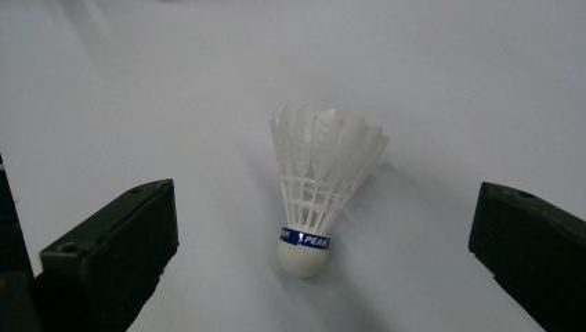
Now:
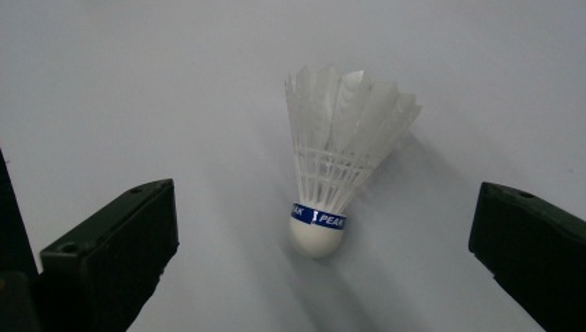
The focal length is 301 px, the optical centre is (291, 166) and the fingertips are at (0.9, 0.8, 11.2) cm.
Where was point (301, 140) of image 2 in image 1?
[286, 170]
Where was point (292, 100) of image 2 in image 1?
[277, 135]
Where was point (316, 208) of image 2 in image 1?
[301, 230]
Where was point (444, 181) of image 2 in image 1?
[419, 202]
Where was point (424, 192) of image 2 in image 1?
[402, 213]
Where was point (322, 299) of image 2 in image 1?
[311, 316]
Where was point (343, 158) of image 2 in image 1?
[323, 184]
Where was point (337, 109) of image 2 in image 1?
[315, 142]
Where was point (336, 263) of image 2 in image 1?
[323, 281]
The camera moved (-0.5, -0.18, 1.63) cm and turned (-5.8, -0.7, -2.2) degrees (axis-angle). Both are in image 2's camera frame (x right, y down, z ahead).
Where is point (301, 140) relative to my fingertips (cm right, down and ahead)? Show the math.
Match in image 1: (286, 170)
Lens distortion: small
Corrected for the turn = (286, 170) rotated by (5.8, 0.7, 2.2) degrees = (290, 139)
Shift in x = 290 - 301 = -11 px
Pixels from centre = 290 - 291 = -1 px
Depth = (focal length * move right - pixels from centre * move ahead) / shift = (301 * (-0.5) - (-1) * 1.63) / (-11) = (-150.5 - (-1.63)) / (-11) = -148.87 / (-11) = 13.5 cm
Right of the camera = (x - centre x) * depth / focal length = (301 - 291) * 13.5 / 301 = 0.4 cm
Down from the camera = (y - centre y) * depth / focal length = (140 - 166) * 13.5 / 301 = -1.2 cm
Offset = (right, down, depth) - fingertips = (0.4, -1.2, 13.5) - (0.9, 0.8, 11.2) = (-0.5, -2.0, 2.3) cm
Is that point where the fingertips would close? no
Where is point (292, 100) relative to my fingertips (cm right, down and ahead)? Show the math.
Match in image 1: (277, 135)
Lens distortion: small, but the shift is too small to rely on once the turn is undone
Depth by eye: about 13.4 cm
Right of the camera = (x - centre x) * depth / focal length = (292 - 291) * 13.4 / 301 = 0.0 cm
Down from the camera = (y - centre y) * depth / focal length = (100 - 166) * 13.4 / 301 = -2.9 cm
Offset = (right, down, depth) - fingertips = (0.0, -2.9, 13.4) - (0.9, 0.8, 11.2) = (-0.9, -3.7, 2.2) cm
Is that point where the fingertips would close? no
